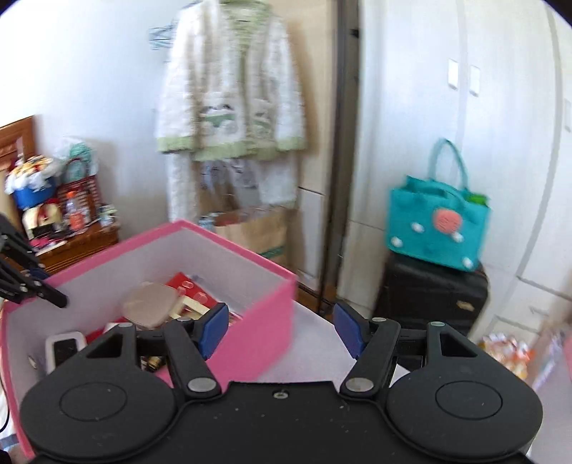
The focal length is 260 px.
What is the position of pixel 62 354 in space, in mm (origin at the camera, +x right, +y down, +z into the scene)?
(-268, 131, 227)

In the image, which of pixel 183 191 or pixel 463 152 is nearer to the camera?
pixel 463 152

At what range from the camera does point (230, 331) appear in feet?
0.656

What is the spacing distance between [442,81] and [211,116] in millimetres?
774

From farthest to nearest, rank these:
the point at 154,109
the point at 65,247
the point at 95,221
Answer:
the point at 154,109, the point at 95,221, the point at 65,247

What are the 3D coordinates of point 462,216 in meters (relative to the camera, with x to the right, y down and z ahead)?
(0.495, -0.087, 0.595)

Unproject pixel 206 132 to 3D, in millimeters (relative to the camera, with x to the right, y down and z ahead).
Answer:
(-245, -390, 814)

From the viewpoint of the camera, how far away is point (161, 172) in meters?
1.367

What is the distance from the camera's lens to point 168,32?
2.820 ft

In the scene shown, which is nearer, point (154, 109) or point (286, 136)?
point (286, 136)

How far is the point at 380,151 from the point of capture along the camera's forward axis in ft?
2.751

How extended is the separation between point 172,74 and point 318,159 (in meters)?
0.701

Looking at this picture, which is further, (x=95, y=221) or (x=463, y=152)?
(x=95, y=221)

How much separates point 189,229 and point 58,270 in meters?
0.874

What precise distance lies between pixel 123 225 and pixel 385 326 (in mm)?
1529

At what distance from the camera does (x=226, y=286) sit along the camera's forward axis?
347mm

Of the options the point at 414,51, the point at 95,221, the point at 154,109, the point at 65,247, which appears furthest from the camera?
the point at 154,109

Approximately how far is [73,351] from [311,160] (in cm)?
111.5

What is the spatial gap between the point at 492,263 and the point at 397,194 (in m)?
0.477

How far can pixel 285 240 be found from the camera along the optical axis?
1.237 metres

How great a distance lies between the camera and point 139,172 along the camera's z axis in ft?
4.174

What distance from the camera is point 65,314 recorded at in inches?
10.02

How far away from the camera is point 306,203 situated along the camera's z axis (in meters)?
1.252
